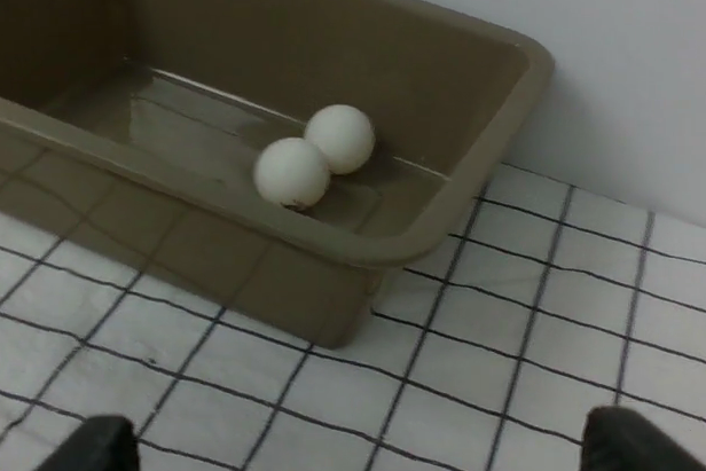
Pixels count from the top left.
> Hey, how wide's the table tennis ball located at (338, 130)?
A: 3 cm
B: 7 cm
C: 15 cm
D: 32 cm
A
